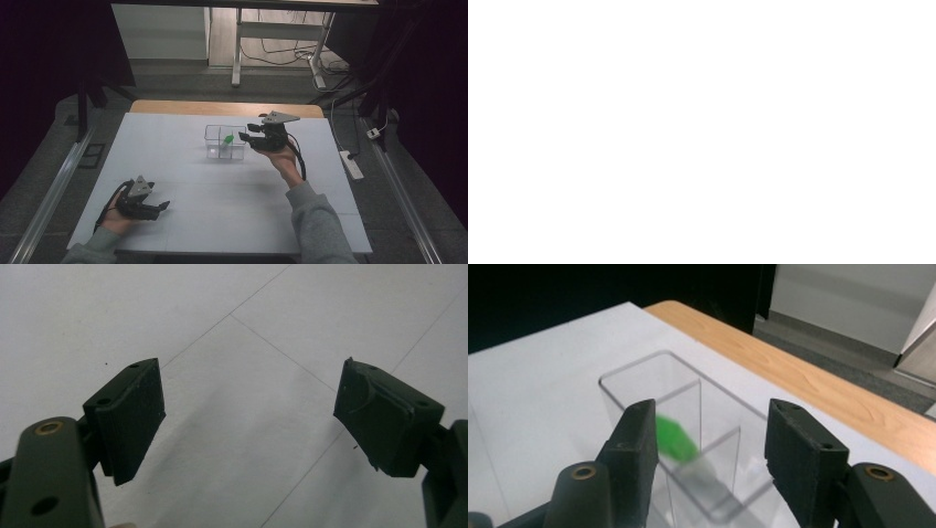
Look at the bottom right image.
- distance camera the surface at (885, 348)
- Roughly 1.428 meters from the viewpoint.
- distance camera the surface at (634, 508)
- Roughly 0.074 meters from the viewpoint.
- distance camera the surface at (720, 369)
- Roughly 0.387 meters from the viewpoint.
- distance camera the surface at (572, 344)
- Roughly 0.430 meters from the viewpoint.
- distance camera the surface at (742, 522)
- Roughly 0.151 meters from the viewpoint.
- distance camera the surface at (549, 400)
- Roughly 0.334 meters from the viewpoint.
